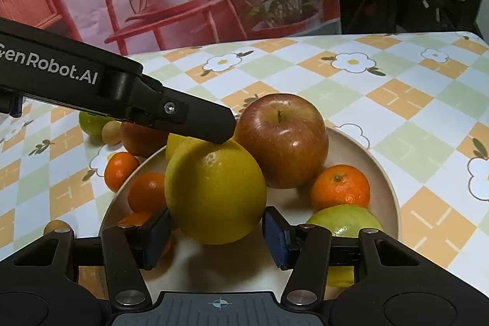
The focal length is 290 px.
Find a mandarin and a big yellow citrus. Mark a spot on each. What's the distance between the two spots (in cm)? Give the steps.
Mandarin: pixel (121, 170), depth: about 23.2 cm
Big yellow citrus: pixel (215, 191), depth: about 11.9 cm
Difference across the image: about 7.8 cm
Depth difference = 23.2 - 11.9 = 11.3 cm
Distance = sqrt(difference across the image^2 + depth difference^2) = sqrt(7.8^2 + 11.3^2) = 13.7 cm
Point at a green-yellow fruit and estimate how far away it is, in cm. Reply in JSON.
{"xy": [345, 219], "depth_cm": 12.7}
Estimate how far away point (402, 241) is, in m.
0.149
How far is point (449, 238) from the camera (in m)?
0.136
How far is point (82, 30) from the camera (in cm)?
78.0
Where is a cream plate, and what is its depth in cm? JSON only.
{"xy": [382, 184], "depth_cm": 15.8}
